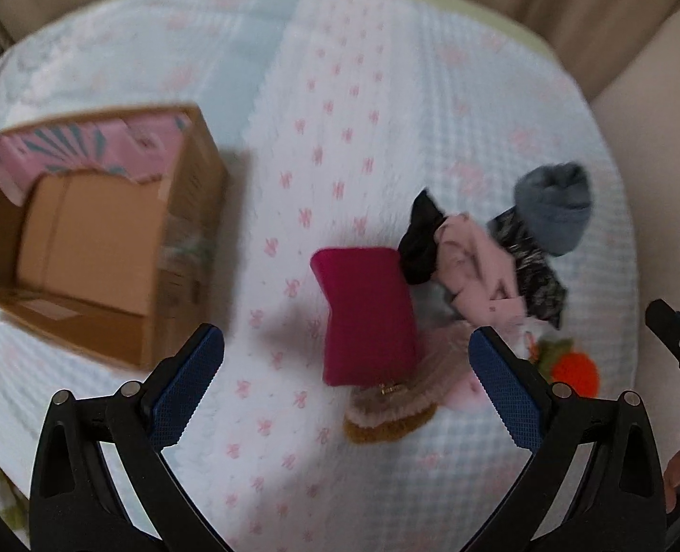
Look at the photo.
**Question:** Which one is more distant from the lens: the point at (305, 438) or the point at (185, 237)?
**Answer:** the point at (305, 438)

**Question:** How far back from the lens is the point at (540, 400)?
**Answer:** 6.3 cm

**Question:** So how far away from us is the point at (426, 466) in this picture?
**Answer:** 21.2 cm

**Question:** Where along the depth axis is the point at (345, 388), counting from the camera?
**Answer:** 22.1 cm

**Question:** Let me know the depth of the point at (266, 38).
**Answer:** 25.8 cm

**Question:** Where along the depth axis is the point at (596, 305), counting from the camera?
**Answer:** 24.7 cm

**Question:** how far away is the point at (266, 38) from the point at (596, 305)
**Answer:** 50.7 cm

